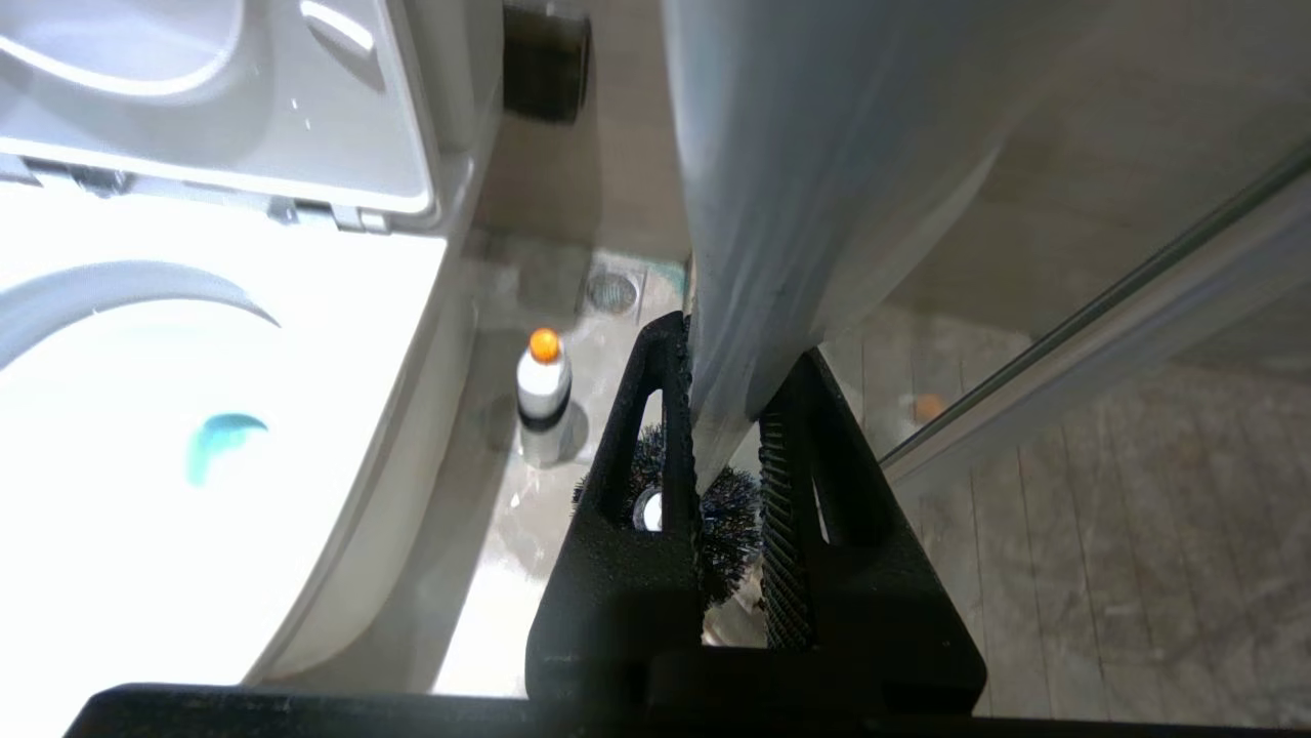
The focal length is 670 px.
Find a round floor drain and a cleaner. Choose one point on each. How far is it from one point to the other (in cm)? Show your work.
Round floor drain: at (611, 290), depth ≈ 106.6 cm
Cleaner: at (544, 377), depth ≈ 71.5 cm
Gap in the image plane ≈ 14.4 cm
Depth gap = 106.6 - 71.5 = 35.1 cm
Total distance = √(gap in the image plane² + depth gap²) = √(14.4² + 35.1²) = 37.9 cm
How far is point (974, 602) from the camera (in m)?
0.899
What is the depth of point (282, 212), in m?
0.537
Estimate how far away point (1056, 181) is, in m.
0.801
